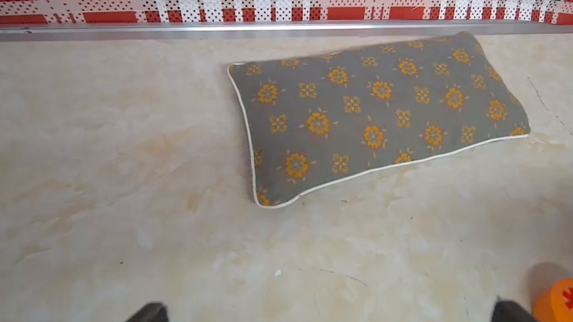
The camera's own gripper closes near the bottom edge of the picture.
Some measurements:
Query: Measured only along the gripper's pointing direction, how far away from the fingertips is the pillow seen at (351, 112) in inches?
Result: 10.8
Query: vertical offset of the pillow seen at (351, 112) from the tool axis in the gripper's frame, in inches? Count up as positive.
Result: -2.5
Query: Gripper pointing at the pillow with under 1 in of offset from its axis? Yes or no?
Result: No
